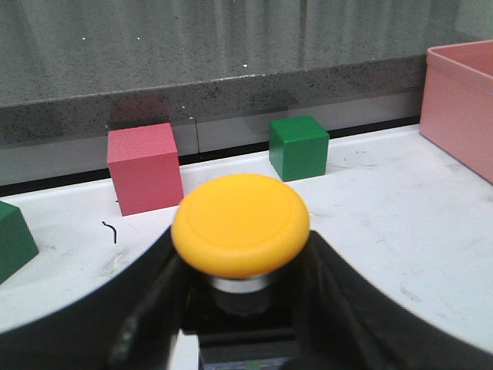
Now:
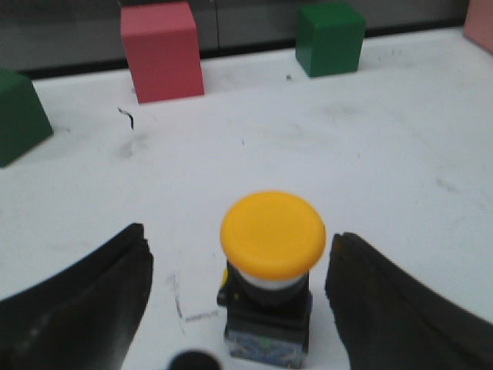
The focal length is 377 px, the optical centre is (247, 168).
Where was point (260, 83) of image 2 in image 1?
hidden
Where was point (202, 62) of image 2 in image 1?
[182, 171]
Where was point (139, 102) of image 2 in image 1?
[123, 215]
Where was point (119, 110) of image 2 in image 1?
[103, 223]
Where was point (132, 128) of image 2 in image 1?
[114, 242]
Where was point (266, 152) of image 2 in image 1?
hidden
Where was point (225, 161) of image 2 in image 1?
hidden
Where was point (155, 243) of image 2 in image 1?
out of view
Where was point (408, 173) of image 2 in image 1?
[375, 282]
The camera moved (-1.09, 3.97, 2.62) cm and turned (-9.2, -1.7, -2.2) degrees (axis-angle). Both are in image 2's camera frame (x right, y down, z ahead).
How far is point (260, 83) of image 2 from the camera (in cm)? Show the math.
In image 1: hidden, so can't triangulate
Estimated depth ≈ 36.3 cm
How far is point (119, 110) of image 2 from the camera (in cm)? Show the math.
In image 1: (103, 223)
Lens distortion: small
Without the rotation = (103, 223) rotated by (9.2, 1.7, 2.2) degrees = (116, 157)
Parallax in y = 157 − 110 = 47 px
Pixels from centre = 157 − 168 = -11 px
Depth = (focal length × move down − pixels from centre × move ahead) / parallax = (377 × 3.97 − (-11) × 2.62) / 47 = (1496.69 − (-28.82)) / 47 = 1525.51 / 47 = 32.5 cm
